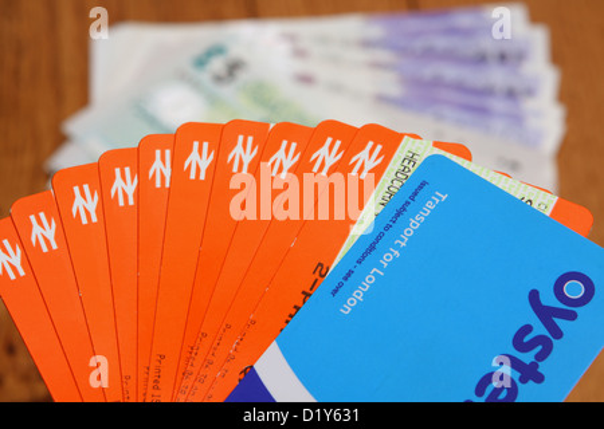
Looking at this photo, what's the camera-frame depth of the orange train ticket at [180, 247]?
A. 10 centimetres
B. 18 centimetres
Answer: B. 18 centimetres
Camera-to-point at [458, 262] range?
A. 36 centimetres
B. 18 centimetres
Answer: B. 18 centimetres
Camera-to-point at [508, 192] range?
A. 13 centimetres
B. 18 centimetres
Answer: B. 18 centimetres
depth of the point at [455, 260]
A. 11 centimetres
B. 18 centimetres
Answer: B. 18 centimetres
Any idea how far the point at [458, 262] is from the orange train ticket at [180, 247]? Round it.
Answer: 6 centimetres
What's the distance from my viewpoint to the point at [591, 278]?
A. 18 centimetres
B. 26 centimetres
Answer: A. 18 centimetres
